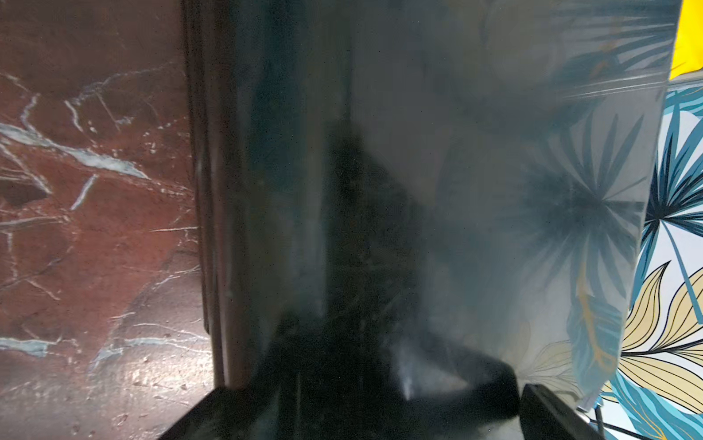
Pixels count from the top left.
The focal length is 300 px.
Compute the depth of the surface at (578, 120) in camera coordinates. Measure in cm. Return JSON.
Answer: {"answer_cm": 11.3}
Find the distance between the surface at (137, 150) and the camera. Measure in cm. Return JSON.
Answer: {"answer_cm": 19.1}
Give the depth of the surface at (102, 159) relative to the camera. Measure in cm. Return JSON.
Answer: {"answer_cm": 18.5}
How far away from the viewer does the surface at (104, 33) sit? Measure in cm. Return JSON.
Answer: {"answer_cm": 17.8}
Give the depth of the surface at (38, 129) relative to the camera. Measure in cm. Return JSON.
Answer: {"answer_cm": 17.1}
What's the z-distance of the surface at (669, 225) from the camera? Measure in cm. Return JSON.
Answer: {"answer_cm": 55.8}
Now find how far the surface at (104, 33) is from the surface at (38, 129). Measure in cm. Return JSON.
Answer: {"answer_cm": 5.9}
